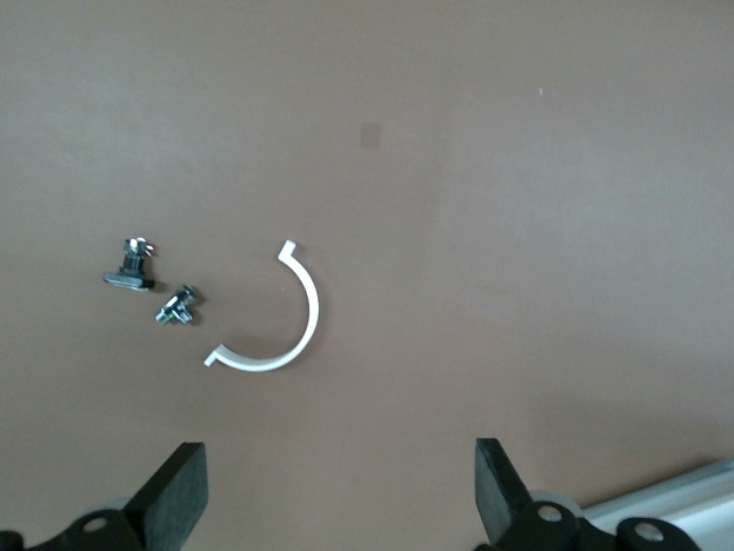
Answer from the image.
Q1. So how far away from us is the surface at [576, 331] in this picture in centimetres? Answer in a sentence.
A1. The depth at the surface at [576, 331] is 57.4 centimetres.

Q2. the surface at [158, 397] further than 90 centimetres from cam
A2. no

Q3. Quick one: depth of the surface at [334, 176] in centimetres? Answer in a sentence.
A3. Along the camera's viewing axis, the surface at [334, 176] is 57.3 centimetres out.

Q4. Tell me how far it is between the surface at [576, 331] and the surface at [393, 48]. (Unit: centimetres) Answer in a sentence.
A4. Taking depth into account, the surface at [576, 331] and the surface at [393, 48] are 41.9 centimetres apart.

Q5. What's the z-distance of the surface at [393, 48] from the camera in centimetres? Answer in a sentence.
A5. Relative to the camera, the surface at [393, 48] sits at a depth of 55.3 centimetres.

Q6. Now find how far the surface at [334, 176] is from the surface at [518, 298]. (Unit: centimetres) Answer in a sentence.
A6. The vector from the surface at [518, 298] to the surface at [334, 176] has a length of 27.8 centimetres.

